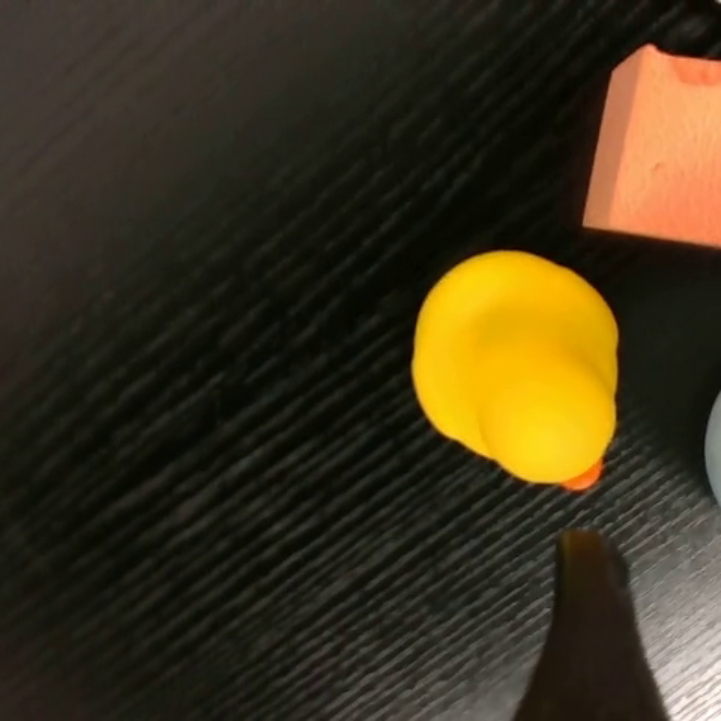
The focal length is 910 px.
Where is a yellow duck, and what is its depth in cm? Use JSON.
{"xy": [515, 365], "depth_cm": 18.4}
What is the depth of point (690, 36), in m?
0.219
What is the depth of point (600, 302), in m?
0.205
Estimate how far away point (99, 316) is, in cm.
22.9
